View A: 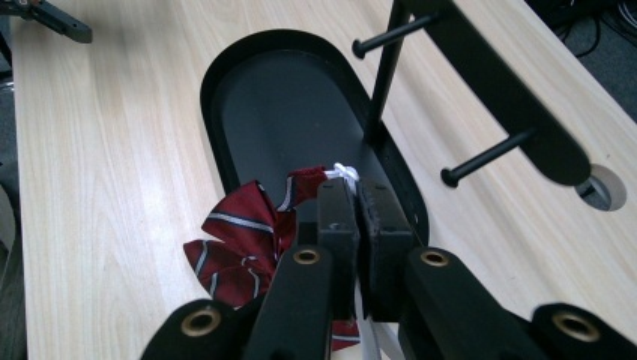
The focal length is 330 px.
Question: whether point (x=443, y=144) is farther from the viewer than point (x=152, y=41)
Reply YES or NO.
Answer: NO

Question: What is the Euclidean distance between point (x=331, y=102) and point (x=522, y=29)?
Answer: Close to 26.1 cm.

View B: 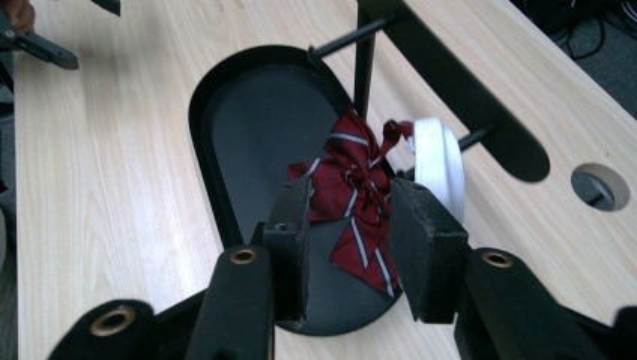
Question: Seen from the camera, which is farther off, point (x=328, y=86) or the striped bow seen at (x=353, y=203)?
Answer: point (x=328, y=86)

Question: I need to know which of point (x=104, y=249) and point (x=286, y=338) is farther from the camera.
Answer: Point (x=104, y=249) lies farther out.

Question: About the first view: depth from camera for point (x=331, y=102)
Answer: Looks like 34.3 cm.

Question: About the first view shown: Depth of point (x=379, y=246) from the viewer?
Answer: Roughly 7.4 cm.

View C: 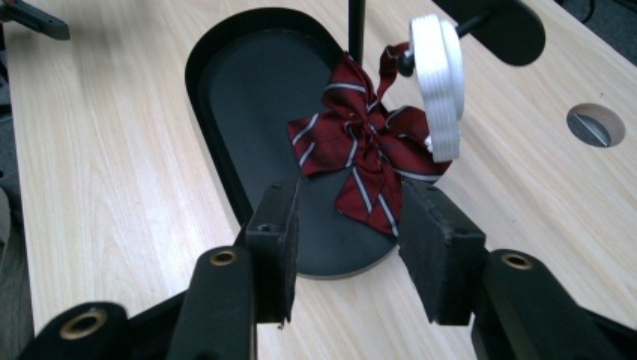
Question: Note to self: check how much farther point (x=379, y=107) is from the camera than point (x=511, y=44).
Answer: Depth difference is 14.2 cm.

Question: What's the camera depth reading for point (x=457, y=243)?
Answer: Looks like 6.9 cm.

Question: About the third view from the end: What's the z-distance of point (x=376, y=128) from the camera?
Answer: 29.7 cm.

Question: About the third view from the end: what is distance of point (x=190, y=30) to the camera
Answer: Estimated at 39.0 cm.

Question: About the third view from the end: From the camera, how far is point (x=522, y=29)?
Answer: 39.5 cm or so.

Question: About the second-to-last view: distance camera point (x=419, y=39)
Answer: Depth: 13.3 cm.

